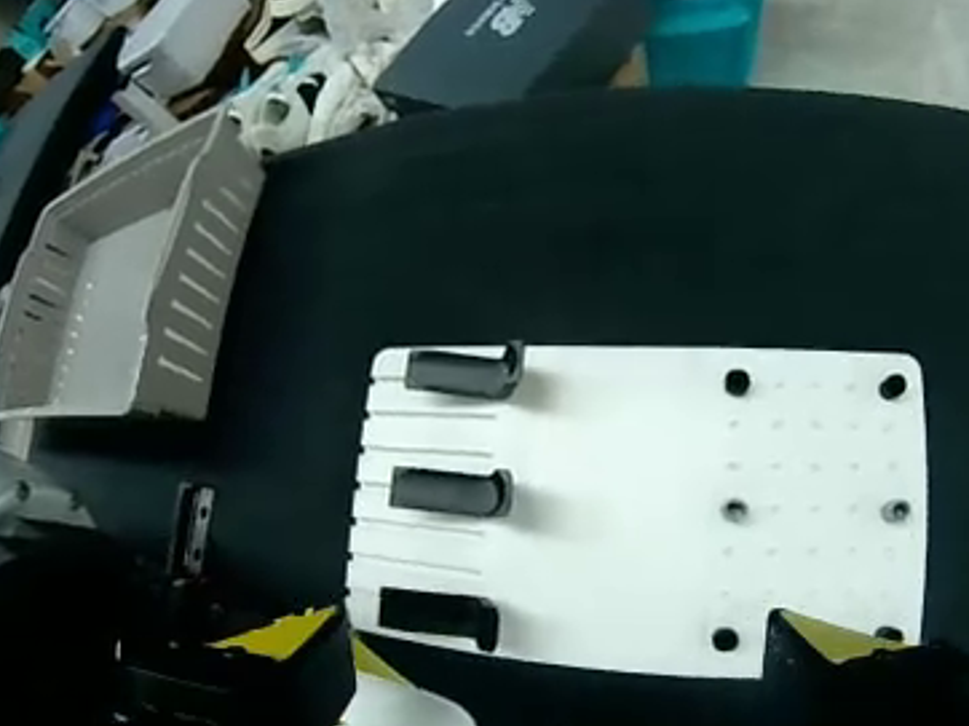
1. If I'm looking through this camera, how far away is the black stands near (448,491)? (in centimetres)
About 25.9 centimetres from the camera.
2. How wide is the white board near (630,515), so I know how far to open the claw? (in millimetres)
161 millimetres
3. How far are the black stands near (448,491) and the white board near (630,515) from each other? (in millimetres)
About 87 millimetres apart.
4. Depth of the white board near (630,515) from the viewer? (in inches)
Roughly 10.4 inches.
